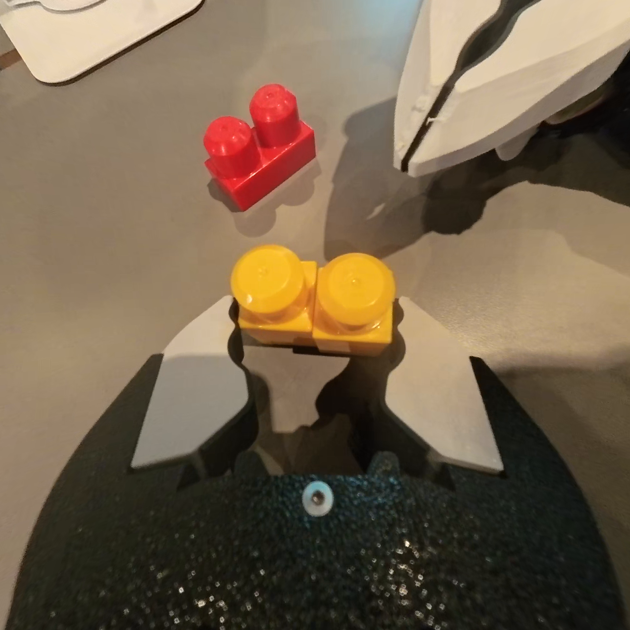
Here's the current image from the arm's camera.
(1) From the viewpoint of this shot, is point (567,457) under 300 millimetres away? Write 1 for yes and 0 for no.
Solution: 1
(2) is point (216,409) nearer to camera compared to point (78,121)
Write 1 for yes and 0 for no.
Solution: 1
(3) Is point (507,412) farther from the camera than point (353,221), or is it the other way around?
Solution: Point (353,221).
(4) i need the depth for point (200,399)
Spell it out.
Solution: Seventy-three millimetres.
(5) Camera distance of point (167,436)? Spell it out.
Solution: Sixty-four millimetres.
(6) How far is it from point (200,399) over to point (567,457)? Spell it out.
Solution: One hundred fifty-six millimetres.
